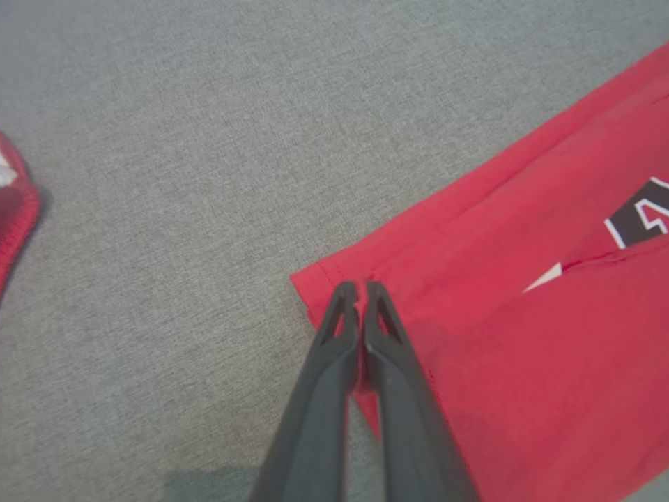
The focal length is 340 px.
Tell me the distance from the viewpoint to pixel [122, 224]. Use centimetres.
16.6 centimetres
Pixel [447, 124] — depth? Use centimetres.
16.9 centimetres
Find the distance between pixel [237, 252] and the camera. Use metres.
0.157 metres
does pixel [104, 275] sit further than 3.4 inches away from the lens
Yes
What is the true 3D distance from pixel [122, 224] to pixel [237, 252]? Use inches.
2.2 inches
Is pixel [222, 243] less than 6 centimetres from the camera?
No
